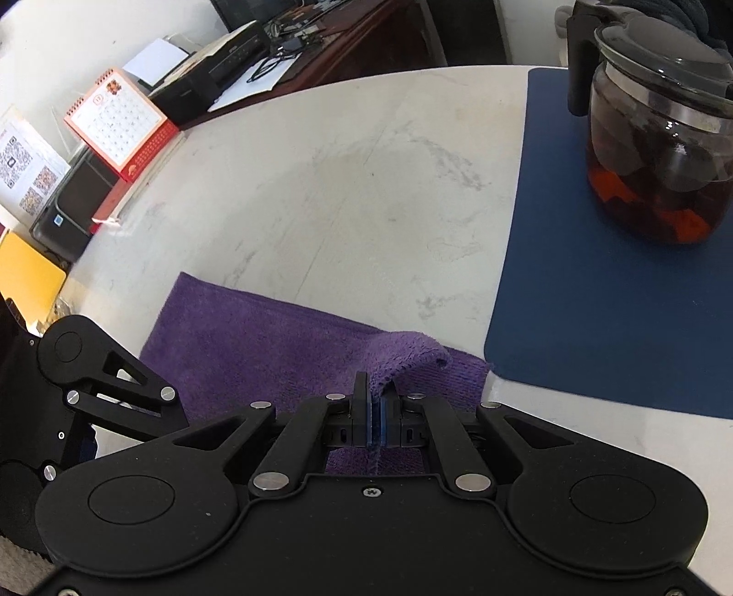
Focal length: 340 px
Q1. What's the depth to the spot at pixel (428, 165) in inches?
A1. 11.5

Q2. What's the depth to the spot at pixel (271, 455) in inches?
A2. 2.6

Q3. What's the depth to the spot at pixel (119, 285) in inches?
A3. 17.1

